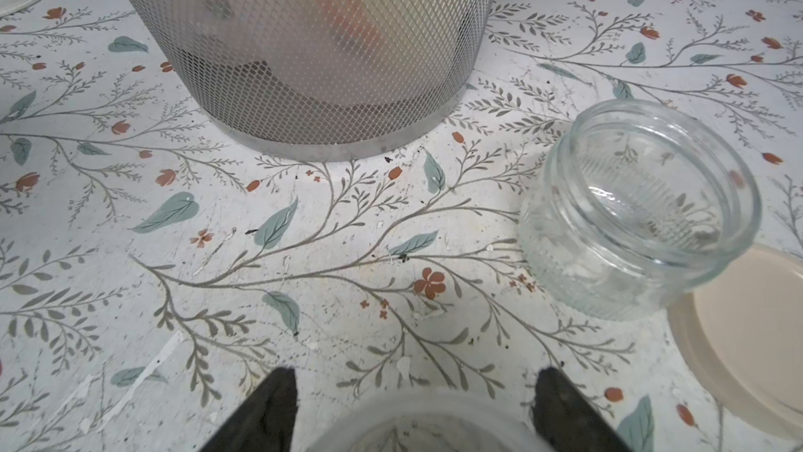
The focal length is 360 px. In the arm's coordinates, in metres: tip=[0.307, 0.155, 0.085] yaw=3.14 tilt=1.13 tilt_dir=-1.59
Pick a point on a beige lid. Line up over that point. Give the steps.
Beige lid: pixel (775, 341)
Going straight down, the gripper lands at: (415, 425)
Error right in the picture ~ 0.162 m
Error up in the picture ~ 0.029 m
Picture right, in the arm's axes = (cos(yaw), sin(yaw)) = (cos(3.14), sin(3.14)) = (-1.000, 0.002)
Picture up, in the arm's axes = (-sin(yaw), cos(yaw)) = (-0.002, -1.000)
Move = error right * picture right + error up * picture up = 0.162 * (-1.000, 0.002) + 0.029 * (-0.002, -1.000) = (-0.162, -0.029) m
New position = tip + move = (0.307, 0.155) + (-0.162, -0.029) = (0.145, 0.126) m
Distance to move = sqrt((-0.162)**2 + (-0.029)**2) = 0.165 m
Lined up already (within 0.02 m)? 0.165 >= 0.02, so no
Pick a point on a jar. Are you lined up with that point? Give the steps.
Jar: pixel (651, 248)
Going straight down, the gripper lands at: (415, 425)
Error right in the picture ~ 0.086 m
Error up in the picture ~ 0.047 m
Picture right, in the arm's axes = (cos(yaw), sin(yaw)) = (cos(3.14), sin(3.14)) = (-1.000, 0.002)
Picture up, in the arm's axes = (-sin(yaw), cos(yaw)) = (-0.002, -1.000)
Move = error right * picture right + error up * picture up = 0.086 * (-1.000, 0.002) + 0.047 * (-0.002, -1.000) = (-0.086, -0.047) m
New position = tip + move = (0.307, 0.155) + (-0.086, -0.047) = (0.221, 0.108) m
Distance to move = sqrt((-0.086)**2 + (-0.047)**2) = 0.098 m
Lined up (within 0.02 m)? 0.098 >= 0.02, so no
